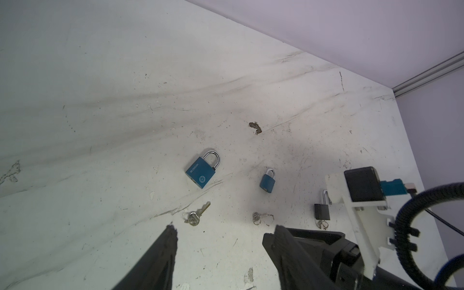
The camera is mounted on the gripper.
Which horizontal direction does the small blue padlock at [268, 180] take toward the key at [194, 215] in this image, right or left? left
Would a 9 centimetres forward shift leave the gripper's fingertips short of the key at [194, 215]? (Y/N) Y
